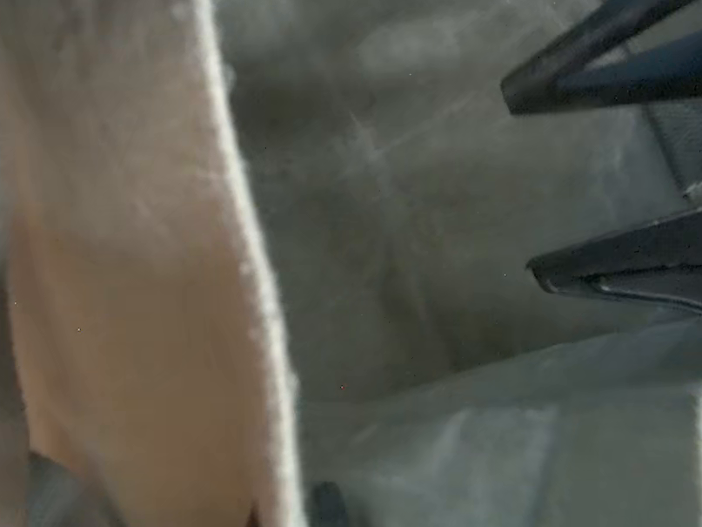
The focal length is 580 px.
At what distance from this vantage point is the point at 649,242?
0.140 metres

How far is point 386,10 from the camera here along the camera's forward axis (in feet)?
0.791

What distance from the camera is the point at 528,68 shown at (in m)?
0.166

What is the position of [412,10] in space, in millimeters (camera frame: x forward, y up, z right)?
(237, 100, 25)

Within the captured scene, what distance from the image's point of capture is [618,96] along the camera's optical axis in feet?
0.575

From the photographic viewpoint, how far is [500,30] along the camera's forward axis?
0.750ft

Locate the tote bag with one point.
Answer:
(117, 216)

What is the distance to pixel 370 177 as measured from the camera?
276 millimetres

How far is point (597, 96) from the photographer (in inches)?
6.82

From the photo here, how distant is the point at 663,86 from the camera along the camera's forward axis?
6.86 inches

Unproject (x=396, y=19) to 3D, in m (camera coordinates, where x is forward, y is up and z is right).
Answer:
(0.241, 0.098, 0.018)
